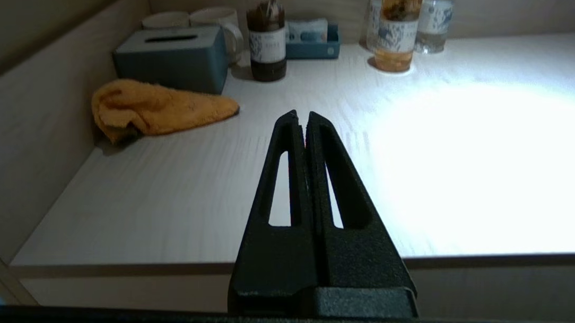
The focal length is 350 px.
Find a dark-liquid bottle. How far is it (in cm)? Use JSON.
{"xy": [264, 9], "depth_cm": 53.9}
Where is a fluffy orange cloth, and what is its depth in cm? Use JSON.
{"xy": [156, 110], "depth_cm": 49.3}
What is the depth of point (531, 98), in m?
0.513
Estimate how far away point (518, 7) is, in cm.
68.3
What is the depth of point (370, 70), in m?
0.625
